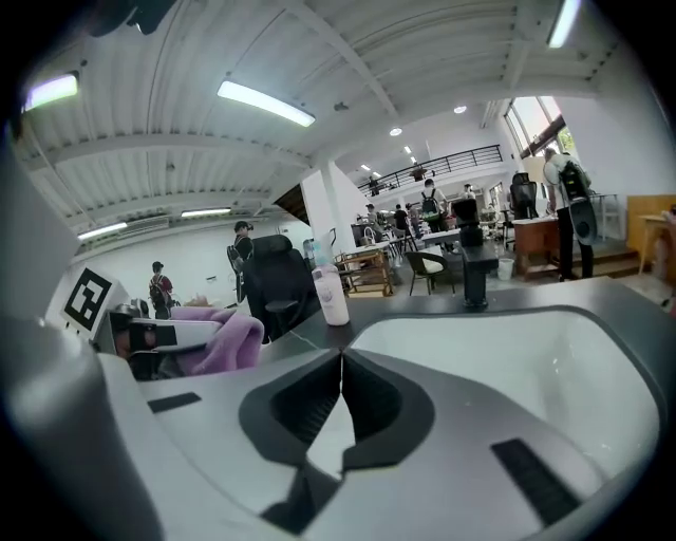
camera-to-dispenser at pixel (330, 294) distance ... 34 centimeters
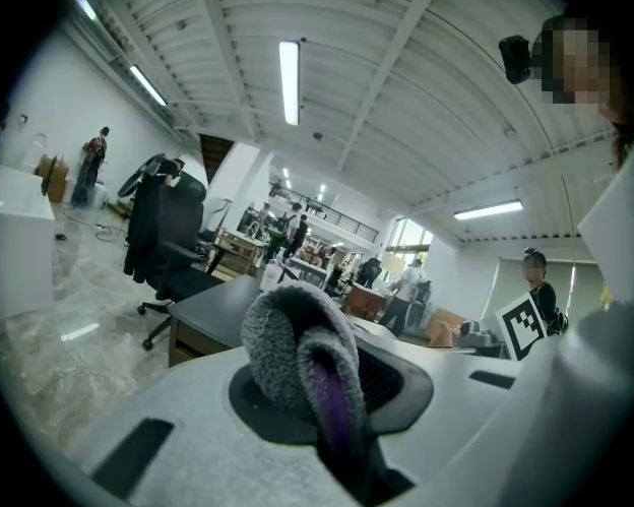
camera-to-point at (264, 123) distance ... 245 centimeters
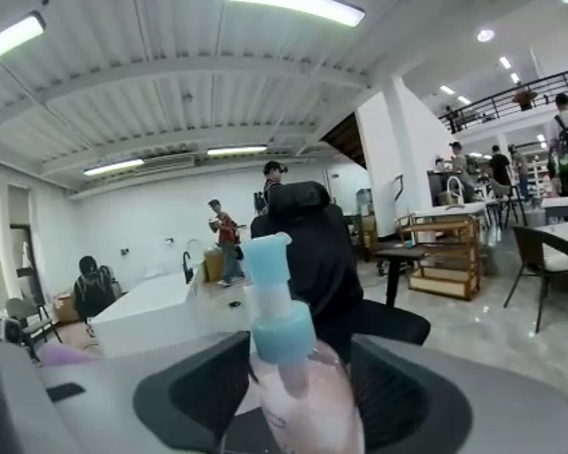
camera-to-point at (144, 227) distance ... 428 centimeters
